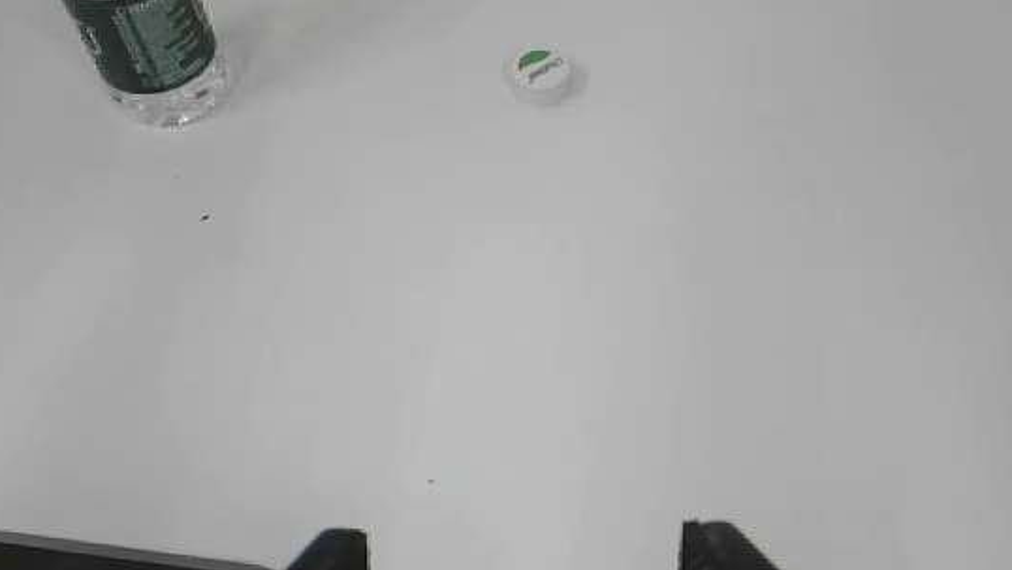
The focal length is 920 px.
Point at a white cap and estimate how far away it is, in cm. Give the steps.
Position in the image: (537, 76)
Edges: (506, 78), (572, 78)
Size in the image = 572 - 506 = 66 px
Physical size ~ 3.5 cm
Distance from the camera = focal length * physical size / size in the image = 920 * 3.5 / 66 = 48.8 cm
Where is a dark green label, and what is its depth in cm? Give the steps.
Position in the image: (151, 40)
Edges: (88, 47), (211, 30)
Size in the image = sqrt((211 - 88)**2 + (47 - 30)**2) = 124 px
Physical size ~ 5.7 cm
Distance from the camera = focal length * physical size / size in the image = 920 * 5.7 / 124 = 42.3 cm
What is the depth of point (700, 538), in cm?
11.2
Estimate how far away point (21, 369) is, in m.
0.410
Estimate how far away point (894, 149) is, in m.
0.471
